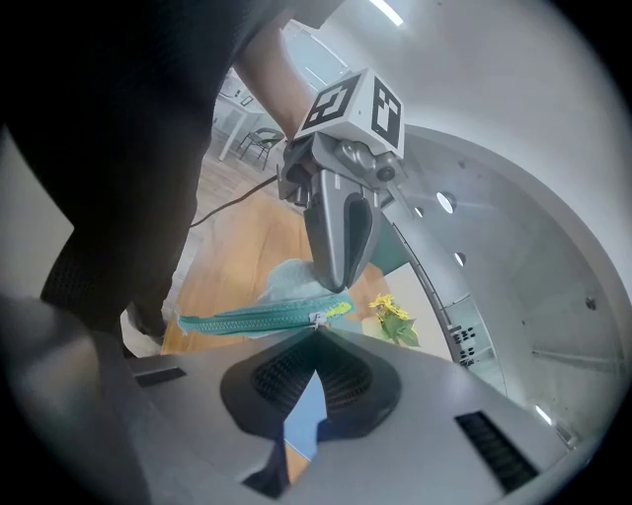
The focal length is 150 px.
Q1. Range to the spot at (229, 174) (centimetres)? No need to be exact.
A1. 157 centimetres

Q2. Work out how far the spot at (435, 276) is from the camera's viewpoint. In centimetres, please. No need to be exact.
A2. 459 centimetres

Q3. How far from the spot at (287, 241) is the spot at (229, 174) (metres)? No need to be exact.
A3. 1.75 metres

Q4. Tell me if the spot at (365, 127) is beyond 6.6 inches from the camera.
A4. no

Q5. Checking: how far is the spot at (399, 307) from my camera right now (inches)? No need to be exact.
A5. 18 inches

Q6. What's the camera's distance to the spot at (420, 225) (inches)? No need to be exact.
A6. 196 inches

